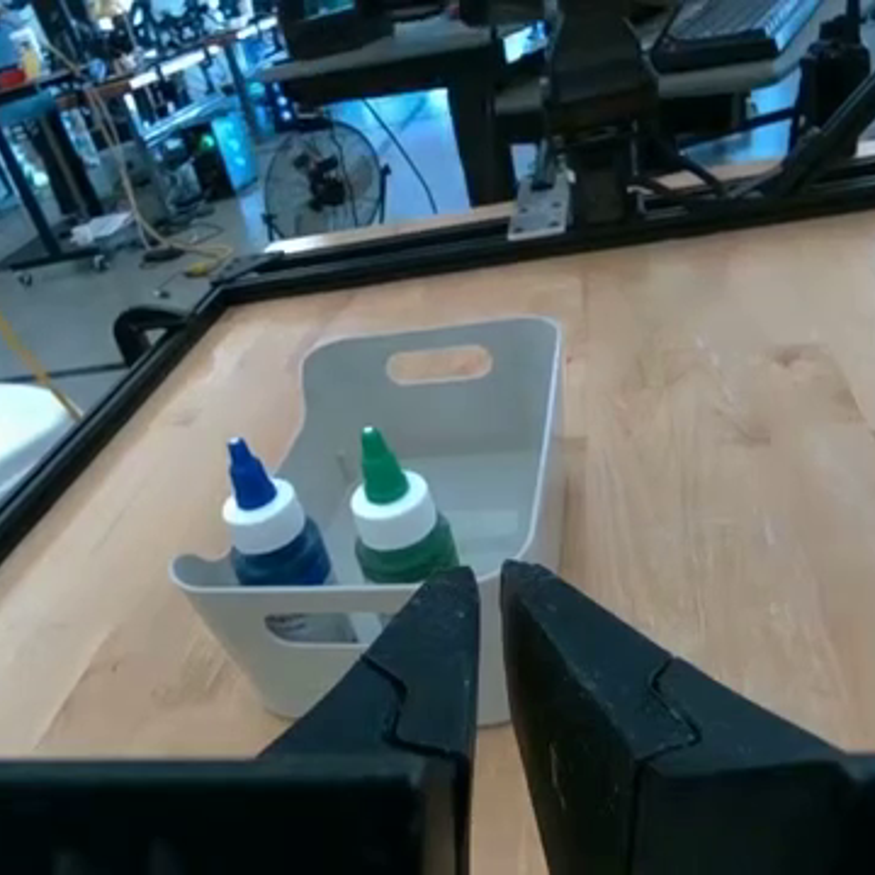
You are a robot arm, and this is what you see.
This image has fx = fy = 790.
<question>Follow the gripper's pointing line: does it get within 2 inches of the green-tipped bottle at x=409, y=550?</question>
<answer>no</answer>
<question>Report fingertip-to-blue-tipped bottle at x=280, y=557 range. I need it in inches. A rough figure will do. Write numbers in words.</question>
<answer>seven inches</answer>
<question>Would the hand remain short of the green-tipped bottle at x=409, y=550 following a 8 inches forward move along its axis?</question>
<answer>no</answer>
